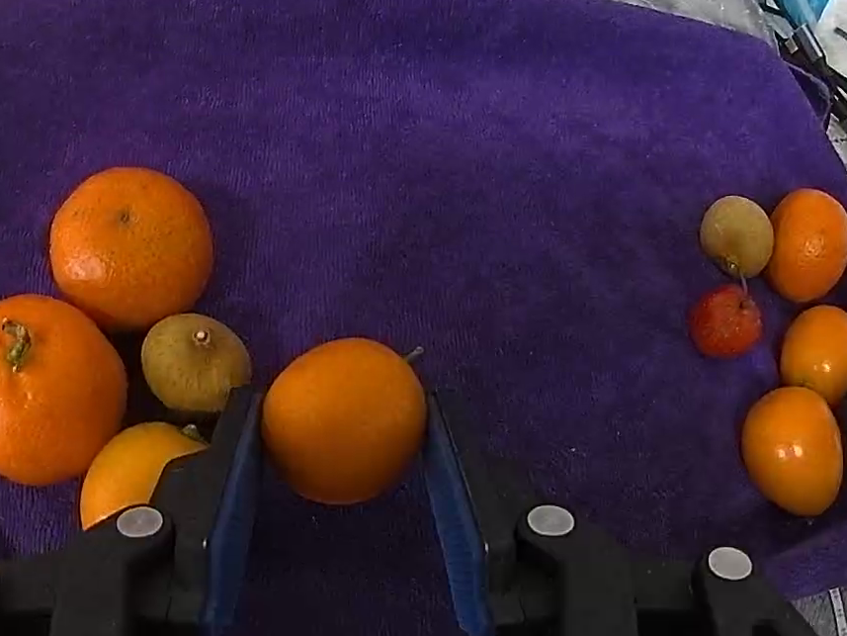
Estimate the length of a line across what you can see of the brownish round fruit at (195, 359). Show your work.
Physical size ≈ 2.2 cm
Edges: (159, 398), (227, 326)
Size in the image = √((227 − 159)² + (398 − 326)²) = 99 px
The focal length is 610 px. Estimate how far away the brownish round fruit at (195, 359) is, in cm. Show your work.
Depth = focal length × physical size / size in the image = 610 × 2.2 / 99 = 13.6 cm
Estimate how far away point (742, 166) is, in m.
0.211
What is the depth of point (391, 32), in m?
0.200
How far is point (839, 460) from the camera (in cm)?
12.5
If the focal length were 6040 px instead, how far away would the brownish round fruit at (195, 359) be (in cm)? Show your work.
Depth = focal length × physical size / size in the image = 6040 × 2.2 / 99 = 134.2 cm
